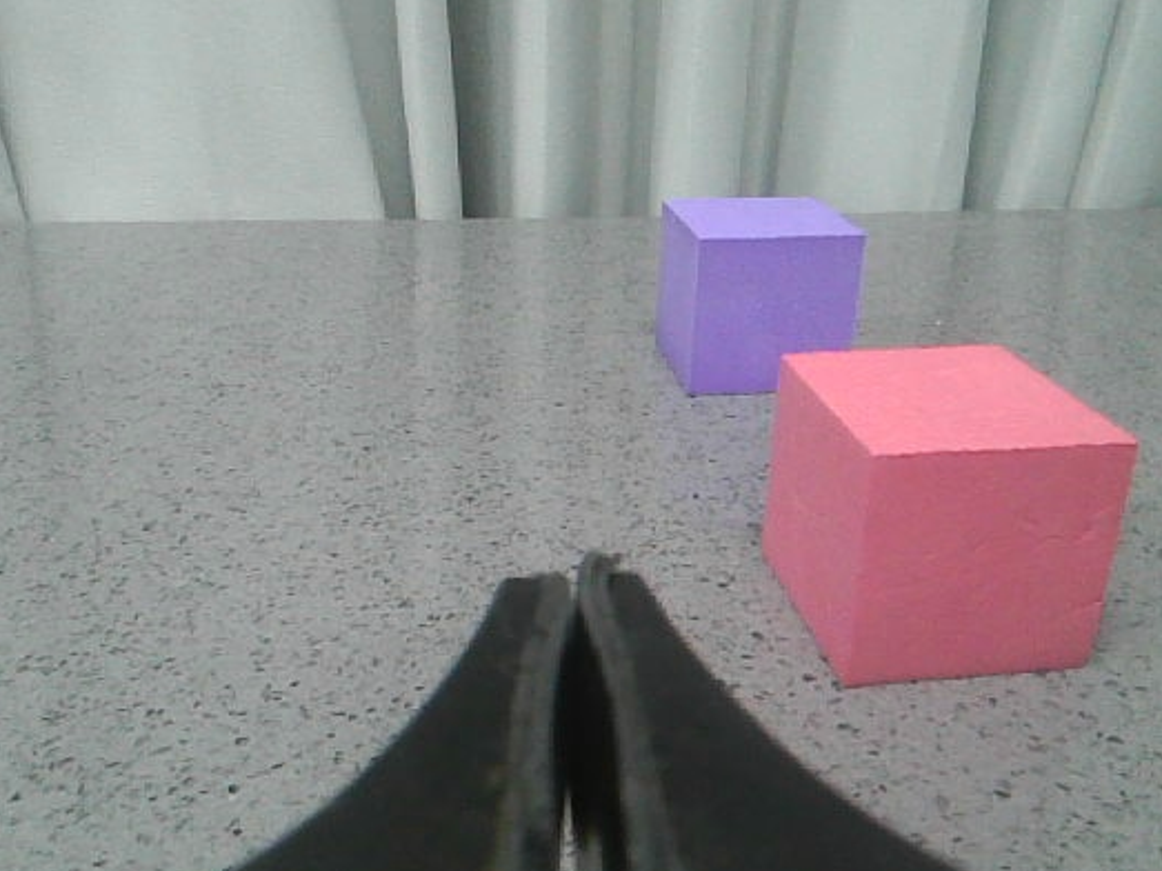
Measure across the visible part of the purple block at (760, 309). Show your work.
Real span: about 7.7 cm
Opposite edges: (760, 198), (760, 392)
Span in pixels = 392 - 198 = 194 px
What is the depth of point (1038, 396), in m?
0.25
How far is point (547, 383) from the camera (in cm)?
40.9
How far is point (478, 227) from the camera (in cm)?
61.9
